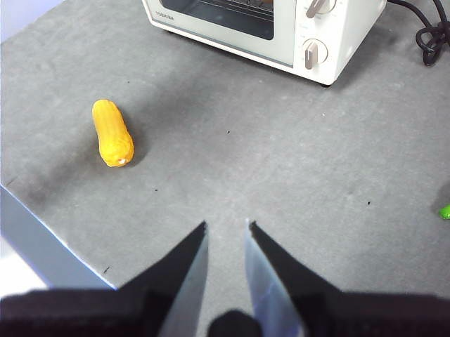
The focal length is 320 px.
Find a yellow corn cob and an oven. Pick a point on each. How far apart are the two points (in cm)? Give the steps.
Yellow corn cob: pixel (113, 133), depth: about 44.6 cm
Oven: pixel (281, 29), depth: about 43.4 cm
Gap in the image plane: about 27.3 cm
Depth gap = 44.6 - 43.4 = 1.2 cm
Distance = sqrt(gap in the image plane^2 + depth gap^2) = sqrt(27.3^2 + 1.2^2) = 27.3 cm
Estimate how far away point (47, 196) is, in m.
0.447
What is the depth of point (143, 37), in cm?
61.6
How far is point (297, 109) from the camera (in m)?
0.480
